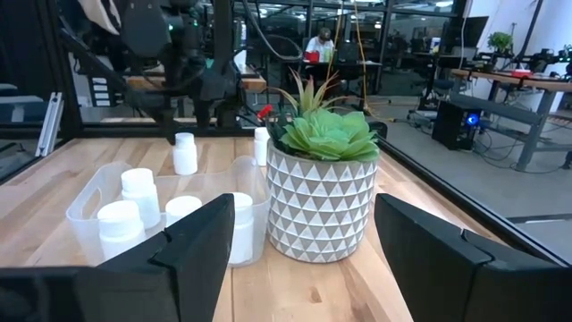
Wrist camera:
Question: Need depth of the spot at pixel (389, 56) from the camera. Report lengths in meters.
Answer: It's about 4.230 meters away.

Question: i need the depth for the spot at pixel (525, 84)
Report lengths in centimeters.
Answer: The camera is 251.6 centimeters from the spot at pixel (525, 84).

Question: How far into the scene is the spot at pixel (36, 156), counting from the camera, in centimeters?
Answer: It's 57.8 centimeters away.

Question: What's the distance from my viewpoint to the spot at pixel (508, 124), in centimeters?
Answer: It's roughly 338.2 centimeters from the lens.

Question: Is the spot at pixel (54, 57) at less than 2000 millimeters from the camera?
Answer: Yep.

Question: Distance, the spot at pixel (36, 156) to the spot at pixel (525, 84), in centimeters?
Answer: About 332.3 centimeters, straight-line.

